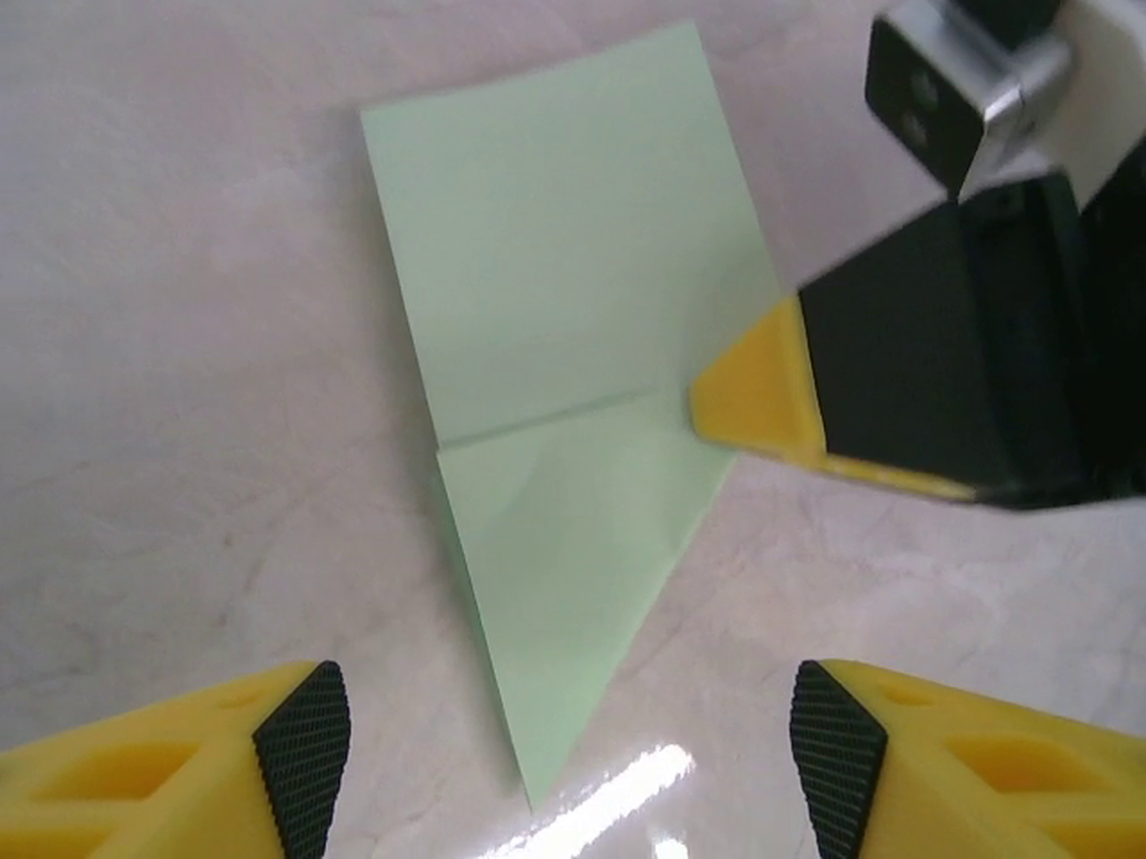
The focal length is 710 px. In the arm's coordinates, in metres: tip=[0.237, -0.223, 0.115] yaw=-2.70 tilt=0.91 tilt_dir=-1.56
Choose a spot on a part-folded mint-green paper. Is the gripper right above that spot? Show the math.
Part-folded mint-green paper: at (579, 242)
Where the gripper would land: (380, 691)
Error right in the picture ~ 0.048 m
Error up in the picture ~ 0.137 m
Picture right, in the arm's axes = (cos(yaw), sin(yaw)) = (cos(-2.70), sin(-2.70)) = (-0.904, -0.427)
Picture up, in the arm's axes = (-sin(yaw), cos(yaw)) = (0.427, -0.904)
Move = error right * picture right + error up * picture up = 0.048 * (-0.904, -0.427) + 0.137 * (0.427, -0.904) = (0.015, -0.144) m
Goal = tip + move = (0.237, -0.223) + (0.015, -0.144) = (0.252, -0.367) m
Distance to move = sqrt(0.015**2 + (-0.144)**2) = 0.145 m
Lined up (within 0.02 m)? 0.145 >= 0.02, so no
